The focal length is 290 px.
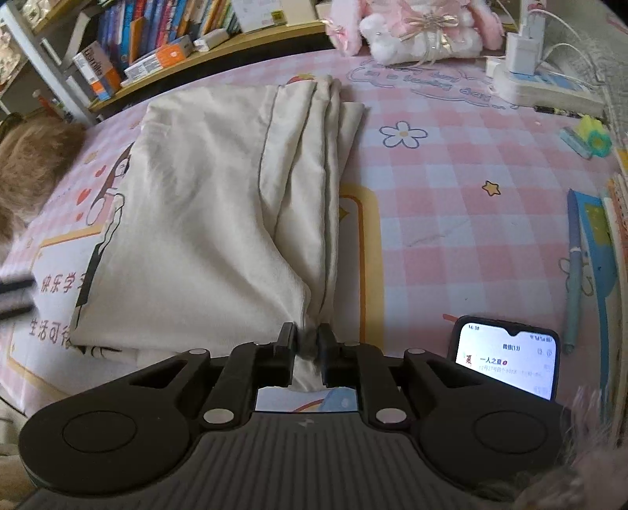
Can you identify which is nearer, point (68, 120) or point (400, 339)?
point (400, 339)

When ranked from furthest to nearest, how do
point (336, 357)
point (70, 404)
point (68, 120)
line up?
point (68, 120) > point (336, 357) > point (70, 404)

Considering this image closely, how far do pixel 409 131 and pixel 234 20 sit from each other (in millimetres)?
430

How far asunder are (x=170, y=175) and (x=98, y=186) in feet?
0.683

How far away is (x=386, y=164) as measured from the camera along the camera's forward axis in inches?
9.06

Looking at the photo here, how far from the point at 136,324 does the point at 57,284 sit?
21.7 cm

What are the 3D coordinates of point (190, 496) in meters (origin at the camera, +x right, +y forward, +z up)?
(-0.019, 0.034, -0.039)

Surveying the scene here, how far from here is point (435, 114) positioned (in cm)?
24.8

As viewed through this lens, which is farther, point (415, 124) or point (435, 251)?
point (415, 124)

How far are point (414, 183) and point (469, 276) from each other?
8.7 centimetres

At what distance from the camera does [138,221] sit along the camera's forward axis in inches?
9.35

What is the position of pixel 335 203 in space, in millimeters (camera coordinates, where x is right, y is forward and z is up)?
(22, 194, 39)

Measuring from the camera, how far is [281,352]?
3.77 inches

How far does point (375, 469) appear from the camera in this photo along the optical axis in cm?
4.2

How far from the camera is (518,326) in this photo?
0.444 feet

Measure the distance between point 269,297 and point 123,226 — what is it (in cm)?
17.9

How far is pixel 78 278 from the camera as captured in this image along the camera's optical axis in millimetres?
267

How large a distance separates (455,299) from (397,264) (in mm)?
45

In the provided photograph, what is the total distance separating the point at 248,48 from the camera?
409 mm

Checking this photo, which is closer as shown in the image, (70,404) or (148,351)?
(70,404)

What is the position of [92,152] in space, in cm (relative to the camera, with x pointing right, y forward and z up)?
(-41.5, 43.9, 21.7)

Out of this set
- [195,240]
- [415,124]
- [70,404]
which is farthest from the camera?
[415,124]

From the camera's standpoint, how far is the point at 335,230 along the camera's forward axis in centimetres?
18.7
